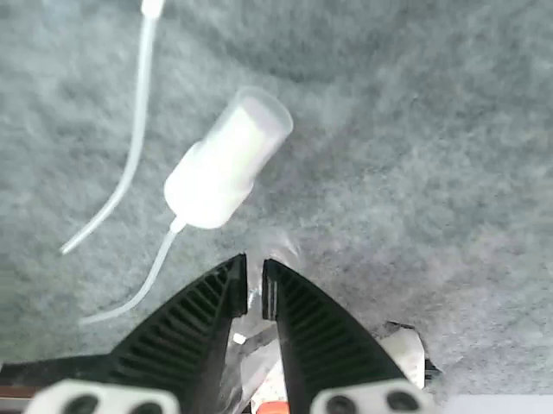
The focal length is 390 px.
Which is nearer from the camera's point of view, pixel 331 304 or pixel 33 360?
pixel 331 304

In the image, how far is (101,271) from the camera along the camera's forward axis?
6.21 inches

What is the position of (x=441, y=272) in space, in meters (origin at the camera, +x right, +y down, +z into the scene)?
(0.072, 0.030, 0.179)

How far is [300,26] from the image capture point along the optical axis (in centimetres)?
10.6

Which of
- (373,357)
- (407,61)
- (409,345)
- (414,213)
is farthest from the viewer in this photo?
(409,345)

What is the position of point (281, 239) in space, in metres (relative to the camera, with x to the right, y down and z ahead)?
(-0.001, 0.013, 0.155)

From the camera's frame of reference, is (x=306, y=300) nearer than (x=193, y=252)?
Yes

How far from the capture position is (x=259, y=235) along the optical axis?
15.3 cm

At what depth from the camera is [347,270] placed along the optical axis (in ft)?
0.562

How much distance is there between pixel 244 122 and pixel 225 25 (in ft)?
0.088

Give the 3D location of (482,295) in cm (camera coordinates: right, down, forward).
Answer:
(9.8, 4.3, 19.3)

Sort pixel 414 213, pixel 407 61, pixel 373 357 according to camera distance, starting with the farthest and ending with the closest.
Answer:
pixel 414 213 > pixel 407 61 > pixel 373 357

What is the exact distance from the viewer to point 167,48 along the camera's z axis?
10.7cm

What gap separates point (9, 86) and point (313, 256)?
0.388 feet

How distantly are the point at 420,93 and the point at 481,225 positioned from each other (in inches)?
2.76

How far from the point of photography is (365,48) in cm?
11.2

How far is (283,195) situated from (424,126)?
5.3cm

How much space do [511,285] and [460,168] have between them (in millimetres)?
85

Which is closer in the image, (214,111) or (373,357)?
(373,357)

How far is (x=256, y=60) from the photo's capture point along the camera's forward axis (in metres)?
0.111

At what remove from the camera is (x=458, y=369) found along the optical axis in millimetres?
241

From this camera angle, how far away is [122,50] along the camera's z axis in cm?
10.6

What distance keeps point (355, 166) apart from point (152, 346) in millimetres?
86
